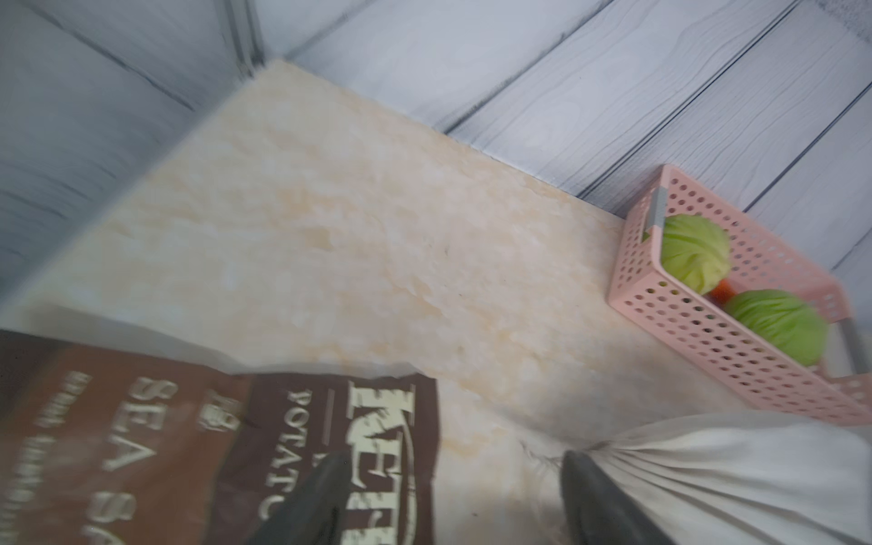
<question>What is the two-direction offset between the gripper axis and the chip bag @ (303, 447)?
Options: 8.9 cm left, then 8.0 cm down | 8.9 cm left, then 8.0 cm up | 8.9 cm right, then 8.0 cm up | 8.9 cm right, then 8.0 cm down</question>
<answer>8.9 cm left, then 8.0 cm down</answer>
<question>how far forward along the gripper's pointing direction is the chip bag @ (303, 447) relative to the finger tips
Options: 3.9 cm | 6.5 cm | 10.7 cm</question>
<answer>6.5 cm</answer>
